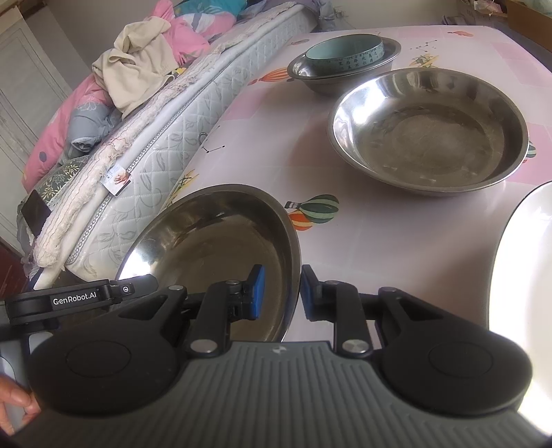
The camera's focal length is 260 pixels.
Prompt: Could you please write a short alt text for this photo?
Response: A black gripper holds the rim of a tilted metal bowl over a table with a patterned cover, with more bowls nearby.

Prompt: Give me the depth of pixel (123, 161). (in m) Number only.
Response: 0.510

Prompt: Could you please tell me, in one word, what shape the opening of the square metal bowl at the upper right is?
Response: Round

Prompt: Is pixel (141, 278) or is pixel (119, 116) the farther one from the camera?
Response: pixel (119, 116)

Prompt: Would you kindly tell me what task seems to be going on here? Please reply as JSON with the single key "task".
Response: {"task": "picking up or placing a metal bowl on a table"}

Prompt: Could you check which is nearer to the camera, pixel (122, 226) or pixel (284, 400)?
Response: pixel (284, 400)

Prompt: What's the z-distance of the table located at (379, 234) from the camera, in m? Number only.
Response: 0.183

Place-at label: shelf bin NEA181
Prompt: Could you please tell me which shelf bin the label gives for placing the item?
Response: The label gives shelf bin NEA181.

